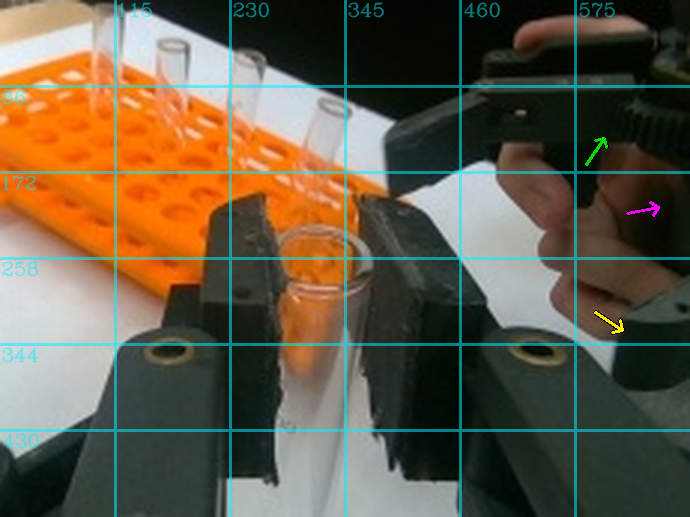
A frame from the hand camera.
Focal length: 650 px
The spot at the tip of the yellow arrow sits 15.9 cm from the camera.
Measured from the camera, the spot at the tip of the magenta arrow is 24.9 cm away.
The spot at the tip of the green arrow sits 21.9 cm from the camera.
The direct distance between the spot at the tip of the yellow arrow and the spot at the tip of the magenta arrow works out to 10.8 cm.
